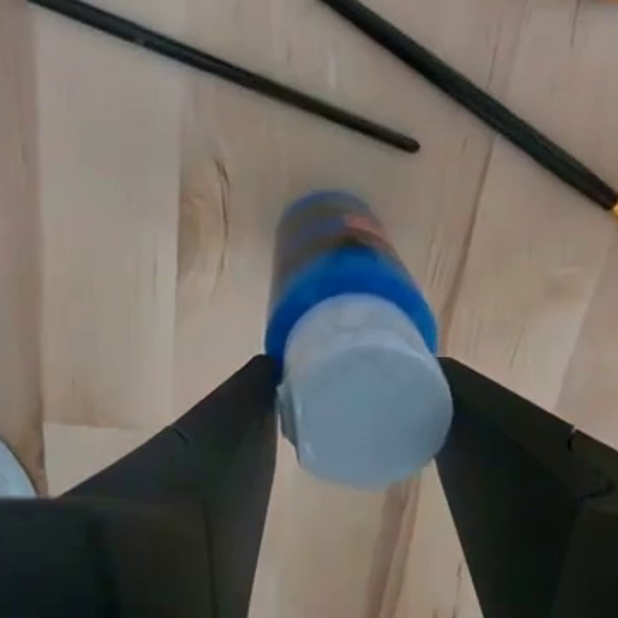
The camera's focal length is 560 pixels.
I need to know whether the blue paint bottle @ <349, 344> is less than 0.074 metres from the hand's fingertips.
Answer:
yes
